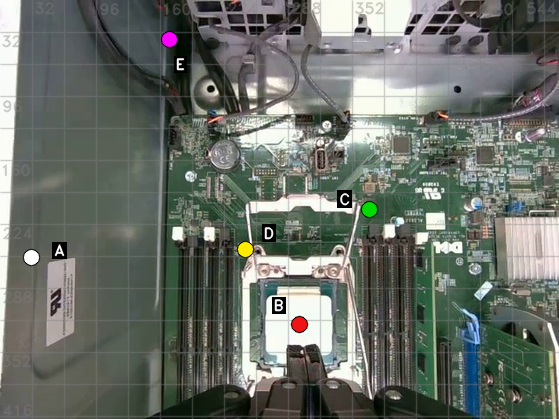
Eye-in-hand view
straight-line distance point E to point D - 6 inches
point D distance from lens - 9 inches
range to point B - 9 inches
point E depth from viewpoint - 10 inches
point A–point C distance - 8 inches
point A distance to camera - 4 inches
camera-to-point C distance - 9 inches
